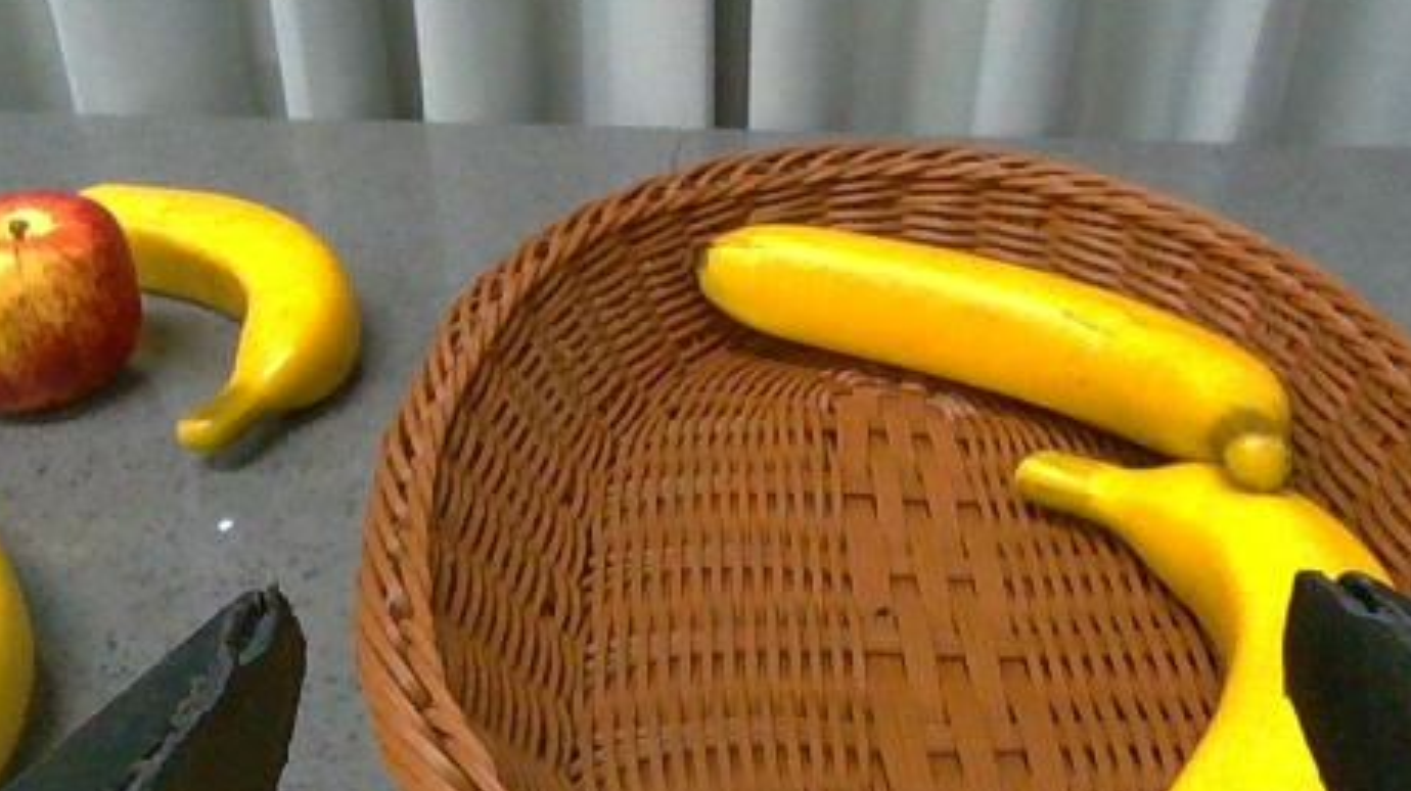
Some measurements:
- Looking at the bigger banana at 1096,354, how wide is it? Give it in inches.
- My estimate is 1.5 inches.
- Compute the depth of the bigger banana at 1096,354 in camera coordinates. Give it in inches.
- 13.6 inches from the camera.
- Let me know the length of the bigger banana at 1096,354. Give it in inches.
- Around 7.0 inches, longest side.
- How far is the apple at 19,283 from where the picture was taken? Give it in inches.
- Around 15.0 inches.
- If I'm looking through this camera, how far away is the woven brown wicker basket at 783,728? Give it in inches.
- About 11.0 inches from the camera.
